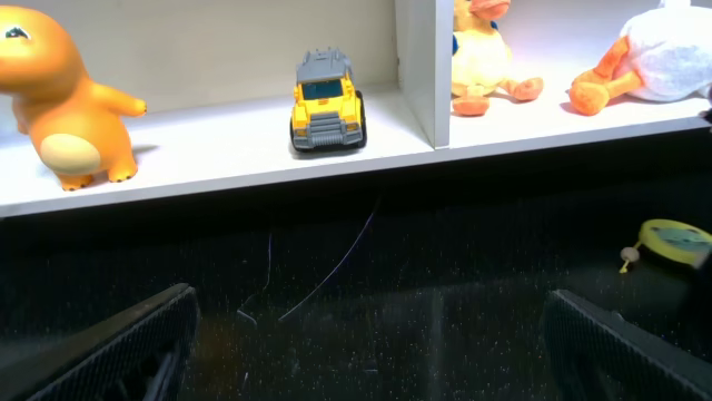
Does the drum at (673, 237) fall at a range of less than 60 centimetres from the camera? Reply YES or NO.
YES
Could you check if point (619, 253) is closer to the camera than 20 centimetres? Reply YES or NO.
NO
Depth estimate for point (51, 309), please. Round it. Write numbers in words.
Thirty-three centimetres
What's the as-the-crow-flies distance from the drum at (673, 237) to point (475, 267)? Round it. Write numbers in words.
Seventeen centimetres
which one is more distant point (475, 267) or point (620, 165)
Point (620, 165)
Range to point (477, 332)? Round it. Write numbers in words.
Twenty-six centimetres
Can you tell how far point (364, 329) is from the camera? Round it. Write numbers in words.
Twenty-seven centimetres
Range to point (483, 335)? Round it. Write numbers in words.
Twenty-six centimetres
